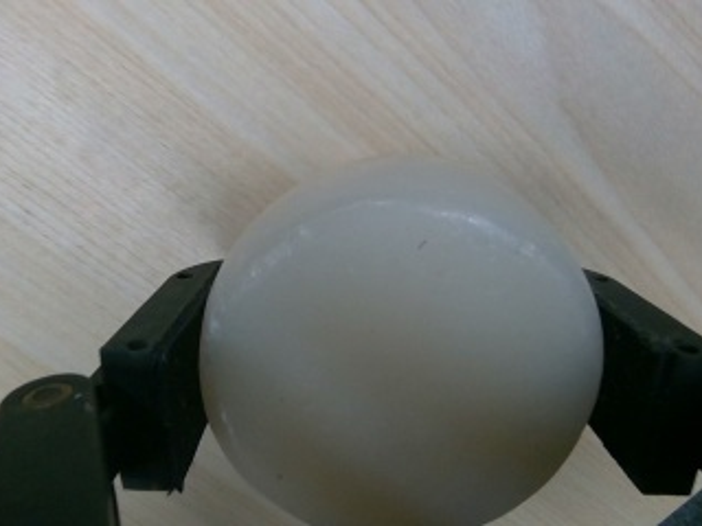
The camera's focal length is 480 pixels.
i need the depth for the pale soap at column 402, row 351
about 0.071 meters
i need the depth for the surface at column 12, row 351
about 0.125 meters
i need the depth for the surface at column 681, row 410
about 0.068 meters
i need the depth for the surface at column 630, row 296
about 0.082 meters
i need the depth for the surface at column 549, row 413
about 0.074 meters
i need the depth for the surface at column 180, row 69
about 0.107 meters
